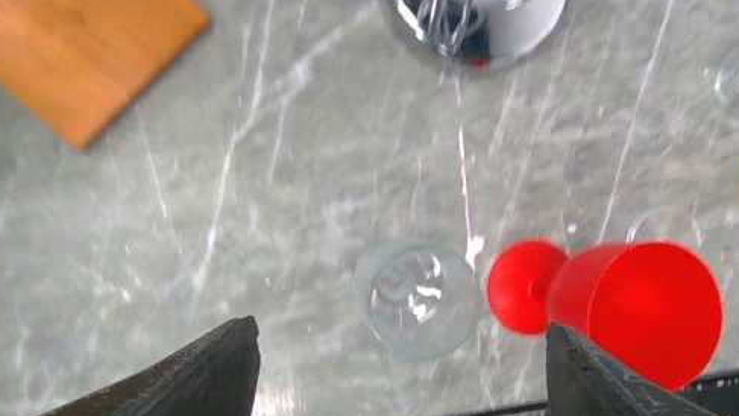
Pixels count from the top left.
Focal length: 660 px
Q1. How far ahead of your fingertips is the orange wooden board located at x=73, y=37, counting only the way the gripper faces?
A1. 10.9 inches.

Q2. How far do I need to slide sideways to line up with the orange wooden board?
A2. 8.5 inches left.

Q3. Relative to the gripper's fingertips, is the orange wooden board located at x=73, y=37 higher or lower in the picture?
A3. Higher.

